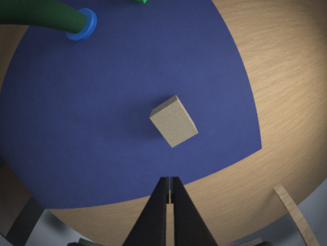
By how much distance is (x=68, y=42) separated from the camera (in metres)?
0.24

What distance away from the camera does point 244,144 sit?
0.34 m

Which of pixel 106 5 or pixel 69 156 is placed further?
pixel 69 156

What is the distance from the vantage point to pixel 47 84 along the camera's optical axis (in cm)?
28.5

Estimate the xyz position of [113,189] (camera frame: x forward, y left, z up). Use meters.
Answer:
(0.425, 0.189, -0.246)

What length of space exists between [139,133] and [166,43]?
0.22 m

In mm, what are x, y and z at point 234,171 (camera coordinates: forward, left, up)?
(1260, -789, -537)

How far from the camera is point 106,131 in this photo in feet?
1.10

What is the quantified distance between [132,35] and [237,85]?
0.887 feet

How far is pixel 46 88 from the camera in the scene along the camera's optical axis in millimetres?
290

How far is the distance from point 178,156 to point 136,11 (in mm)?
381

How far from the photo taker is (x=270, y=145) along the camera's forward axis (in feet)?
3.71

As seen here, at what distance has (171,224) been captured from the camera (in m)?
1.74

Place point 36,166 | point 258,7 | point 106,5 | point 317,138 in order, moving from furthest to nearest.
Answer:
point 317,138 > point 258,7 > point 36,166 > point 106,5

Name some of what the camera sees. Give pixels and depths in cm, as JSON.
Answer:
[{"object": "box", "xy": [173, 121], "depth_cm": 25.7}]

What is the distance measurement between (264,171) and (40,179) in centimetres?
219.5

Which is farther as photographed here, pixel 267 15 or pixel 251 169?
pixel 251 169

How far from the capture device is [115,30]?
0.24 meters
